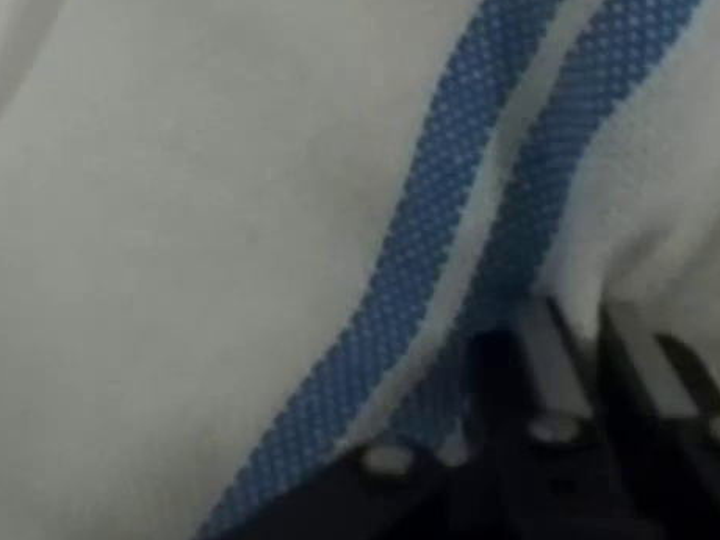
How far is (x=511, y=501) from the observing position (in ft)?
0.378

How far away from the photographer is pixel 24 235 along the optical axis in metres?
0.168

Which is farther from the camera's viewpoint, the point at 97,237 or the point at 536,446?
the point at 97,237

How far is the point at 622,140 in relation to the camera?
0.159 meters

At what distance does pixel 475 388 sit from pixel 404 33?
0.168 ft

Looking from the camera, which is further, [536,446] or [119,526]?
[119,526]

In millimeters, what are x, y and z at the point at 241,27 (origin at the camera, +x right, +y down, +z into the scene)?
(-17, -35, 164)

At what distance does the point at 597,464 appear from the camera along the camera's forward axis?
124 mm

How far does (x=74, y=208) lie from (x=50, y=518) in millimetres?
47

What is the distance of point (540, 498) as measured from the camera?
116 millimetres

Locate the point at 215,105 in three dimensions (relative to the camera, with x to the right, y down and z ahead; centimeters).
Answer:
(-2.1, -2.4, 16.6)

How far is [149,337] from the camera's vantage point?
170 mm

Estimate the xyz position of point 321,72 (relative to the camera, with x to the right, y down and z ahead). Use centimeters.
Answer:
(-0.5, -2.8, 16.4)

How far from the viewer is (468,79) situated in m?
0.162

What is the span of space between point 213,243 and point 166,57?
0.028 m

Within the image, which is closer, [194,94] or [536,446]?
[536,446]

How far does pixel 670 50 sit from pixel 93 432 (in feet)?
0.327

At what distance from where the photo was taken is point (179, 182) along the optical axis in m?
0.167

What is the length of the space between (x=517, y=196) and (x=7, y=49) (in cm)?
7.7

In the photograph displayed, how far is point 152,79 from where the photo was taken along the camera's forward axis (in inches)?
6.53

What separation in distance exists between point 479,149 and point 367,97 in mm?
18
